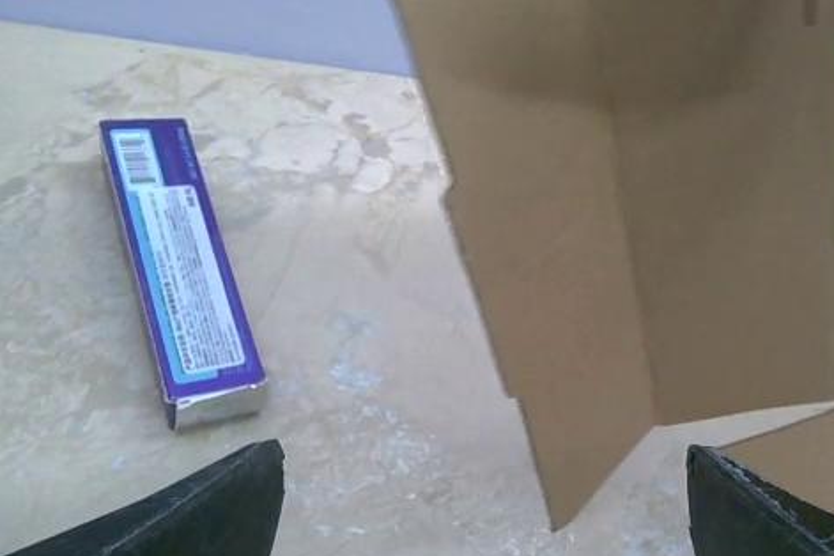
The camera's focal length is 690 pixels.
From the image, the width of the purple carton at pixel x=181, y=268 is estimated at 0.05 m.
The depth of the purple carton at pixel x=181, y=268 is 0.37 m.
